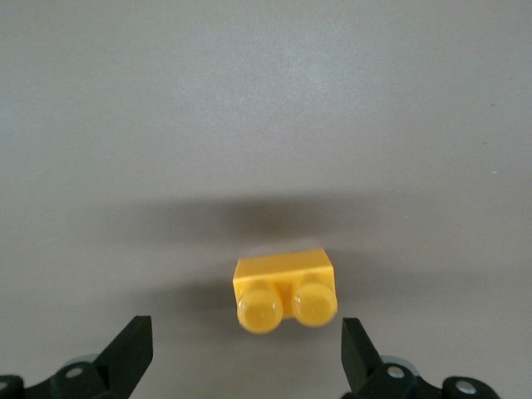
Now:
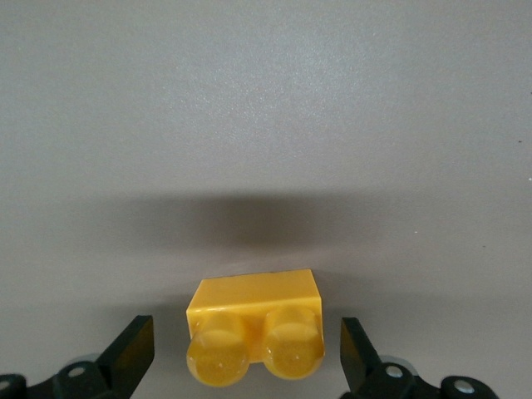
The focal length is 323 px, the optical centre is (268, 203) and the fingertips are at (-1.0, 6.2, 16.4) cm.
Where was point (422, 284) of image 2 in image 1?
[414, 258]
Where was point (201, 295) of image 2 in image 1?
[241, 269]
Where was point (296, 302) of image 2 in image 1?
[314, 271]
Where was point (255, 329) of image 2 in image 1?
[285, 292]
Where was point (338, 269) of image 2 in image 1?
[345, 248]
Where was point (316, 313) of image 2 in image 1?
[330, 279]
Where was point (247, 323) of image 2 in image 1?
[279, 287]
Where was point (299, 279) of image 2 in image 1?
[315, 256]
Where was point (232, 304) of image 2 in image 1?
[266, 274]
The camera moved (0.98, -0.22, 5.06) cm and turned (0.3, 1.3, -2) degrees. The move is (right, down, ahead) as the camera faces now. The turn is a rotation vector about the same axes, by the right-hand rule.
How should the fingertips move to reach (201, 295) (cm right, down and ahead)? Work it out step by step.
Match in image 1: (241, 269)
Lens distortion: small
Without the rotation = (241, 269) rotated by (-0.3, -1.3, 2) degrees = (231, 270)
Parallax in x = 231 - 201 = 30 px
Pixels from centre = 231 - 268 = -37 px
Depth = (focal length * move right - pixels from centre * move ahead) / parallax = (323 * 0.98 - (-37) * 5.06) / 30 = (316.54 - (-187.22)) / 30 = 503.76 / 30 = 16.8 cm
Right of the camera = (x - centre x) * depth / focal length = (201 - 268) * 16.8 / 323 = -3.5 cm
Down from the camera = (y - centre y) * depth / focal length = (295 - 203) * 16.8 / 323 = 4.8 cm
Offset = (right, down, depth) - fingertips = (-3.5, 4.8, 16.8) - (-1.0, 6.2, 16.4) = (-2.5, -1.4, 0.4) cm
Would the fingertips close on that exact spot? maybe
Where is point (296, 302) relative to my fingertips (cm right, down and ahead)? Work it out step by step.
Match in image 1: (314, 271)
Lens distortion: small
Without the rotation = (314, 271) rotated by (-0.3, -1.3, 2) degrees = (304, 274)
Parallax in y = 274 - 302 = -28 px
Pixels from centre = 274 - 203 = 71 px
Depth = (focal length * move down - pixels from centre * move ahead) / parallax = (323 * (-0.22) - 71 * 5.06) / (-28) = (-71.06 - 359.26) / (-28) = -430.32 / (-28) = 15.4 cm
Right of the camera = (x - centre x) * depth / focal length = (296 - 268) * 15.4 / 323 = 1.3 cm
Down from the camera = (y - centre y) * depth / focal length = (302 - 203) * 15.4 / 323 = 4.7 cm
Offset = (right, down, depth) - fingertips = (1.3, 4.7, 15.4) - (-1.0, 6.2, 16.4) = (2.3, -1.5, -1.0) cm
Would the fingertips close on that exact spot? maybe
